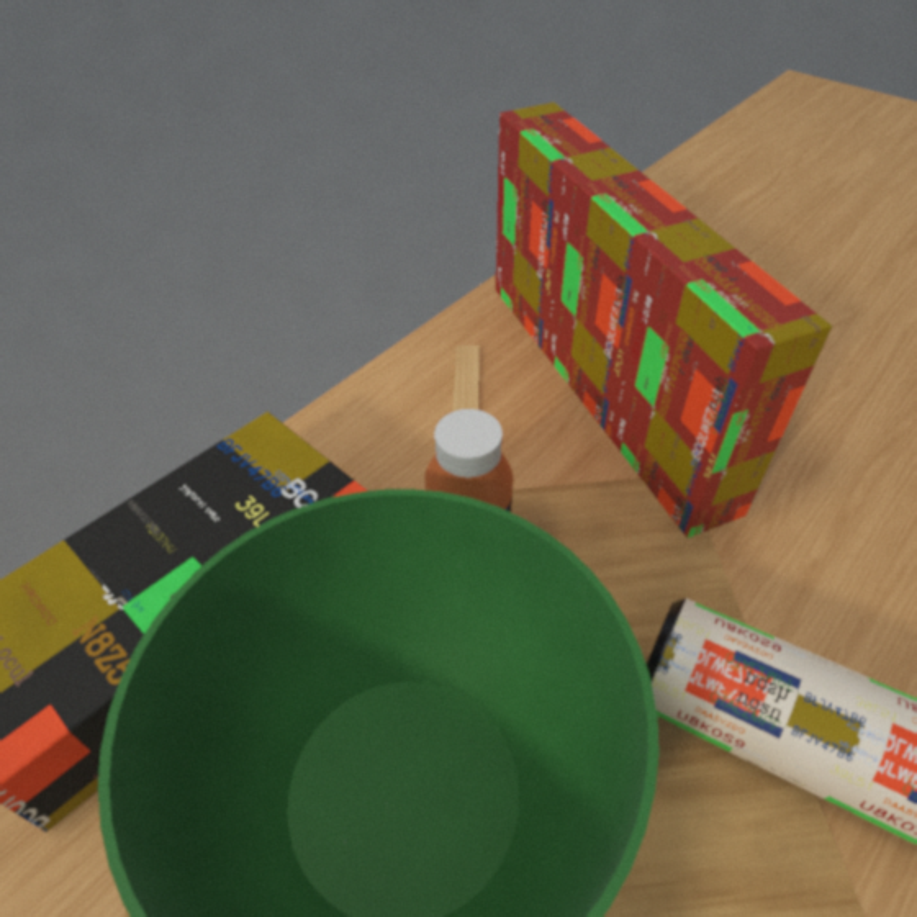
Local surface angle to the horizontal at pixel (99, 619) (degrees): 0
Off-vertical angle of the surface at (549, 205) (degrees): 0
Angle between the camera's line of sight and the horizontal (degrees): 48
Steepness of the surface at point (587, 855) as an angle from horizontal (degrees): 69
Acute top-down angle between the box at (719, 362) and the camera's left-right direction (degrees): 67
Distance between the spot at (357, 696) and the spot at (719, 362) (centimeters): 23
